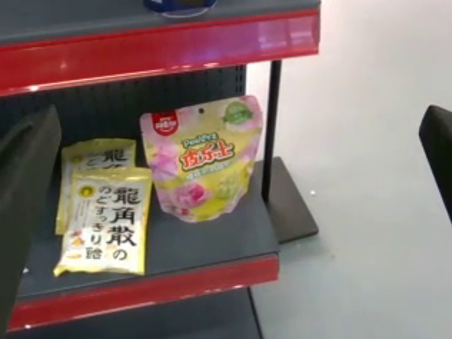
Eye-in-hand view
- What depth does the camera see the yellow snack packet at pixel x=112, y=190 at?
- Roughly 77 centimeters.
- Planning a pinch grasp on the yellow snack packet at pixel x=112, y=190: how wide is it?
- 12 centimeters or so.
